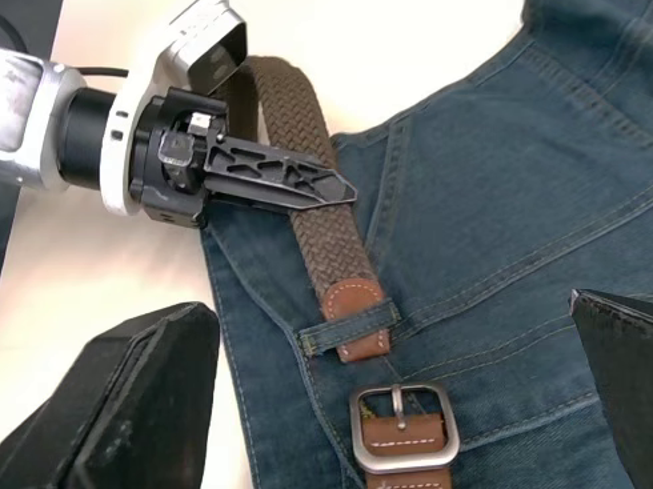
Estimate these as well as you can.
If arms enter from the left and right edges of the photo and the nearer arm always does the grasp, should the left arm take the denim shorts @ (607,156)?
Answer: no
Rotating the image by a half turn, which half holds the denim shorts @ (607,156), left or right?
Answer: left
